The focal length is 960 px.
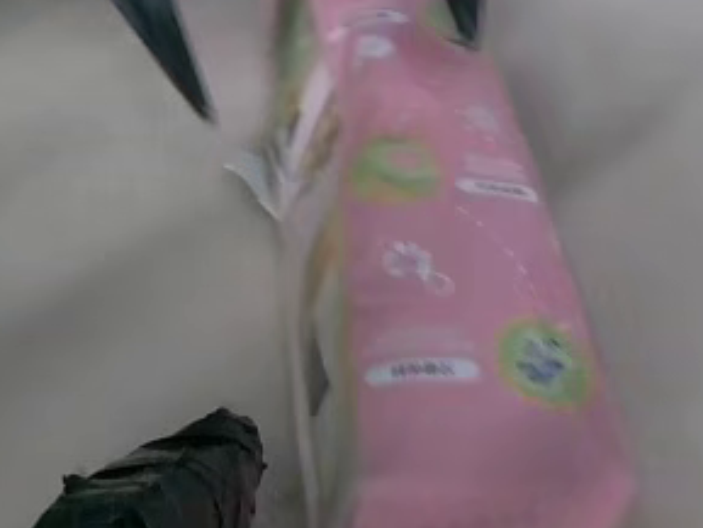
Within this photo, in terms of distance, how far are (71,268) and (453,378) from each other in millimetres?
137

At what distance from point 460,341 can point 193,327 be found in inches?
3.79

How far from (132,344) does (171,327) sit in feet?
0.035

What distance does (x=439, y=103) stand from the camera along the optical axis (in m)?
0.241

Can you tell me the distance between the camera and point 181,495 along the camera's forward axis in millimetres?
81

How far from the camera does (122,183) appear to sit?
0.299m

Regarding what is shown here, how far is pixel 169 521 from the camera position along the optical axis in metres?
0.077

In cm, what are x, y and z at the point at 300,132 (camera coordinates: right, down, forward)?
(-1.3, -3.5, 27.1)

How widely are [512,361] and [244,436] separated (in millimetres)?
94

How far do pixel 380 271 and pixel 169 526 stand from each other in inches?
4.87

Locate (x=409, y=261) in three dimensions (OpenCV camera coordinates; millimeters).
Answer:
(12, 0, 199)

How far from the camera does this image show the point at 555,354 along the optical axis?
19.1 cm

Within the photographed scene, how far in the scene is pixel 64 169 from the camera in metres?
0.304

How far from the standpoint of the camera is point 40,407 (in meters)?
0.245

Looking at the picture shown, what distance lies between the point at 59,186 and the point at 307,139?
0.083 metres

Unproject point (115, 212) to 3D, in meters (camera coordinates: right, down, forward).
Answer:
(-0.067, -0.014, 0.290)

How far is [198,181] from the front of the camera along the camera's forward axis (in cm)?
29.8

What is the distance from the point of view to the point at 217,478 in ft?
0.296
